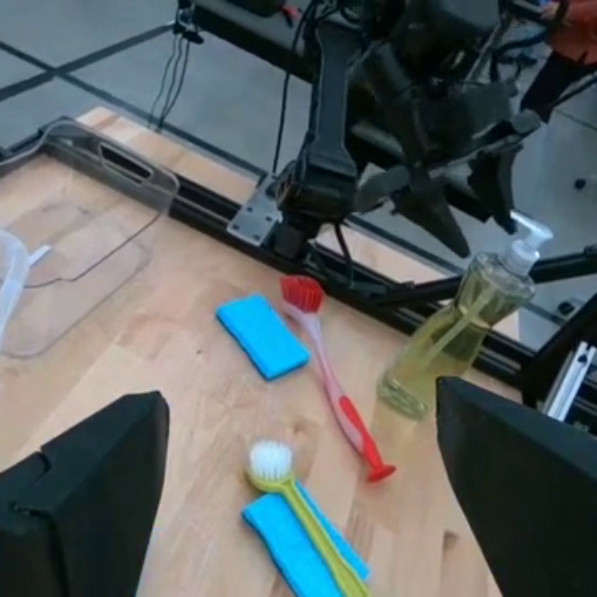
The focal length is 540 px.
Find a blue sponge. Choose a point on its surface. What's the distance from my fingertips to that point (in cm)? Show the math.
Where the fingertips would meet: pixel (296, 398), depth: about 11.0 cm
Blue sponge: pixel (247, 315), depth: about 62.0 cm
Ahead = object depth - fingertip depth = 62.0 - 11.0 = 51.0 cm
Right of the fingertips: about -0.8 cm
Down from the fingertips: about -0.5 cm
Straight-line distance = sqrt(ahead^2 + right^2 + down^2) = sqrt(51.0^2 + (-0.8)^2 + (-0.5)^2) = 51.0 cm
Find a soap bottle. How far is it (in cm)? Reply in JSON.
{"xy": [498, 287], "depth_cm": 48.7}
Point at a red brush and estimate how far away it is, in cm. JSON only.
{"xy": [302, 291], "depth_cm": 64.6}
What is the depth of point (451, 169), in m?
0.487
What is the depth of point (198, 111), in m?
2.866
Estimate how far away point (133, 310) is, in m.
0.594
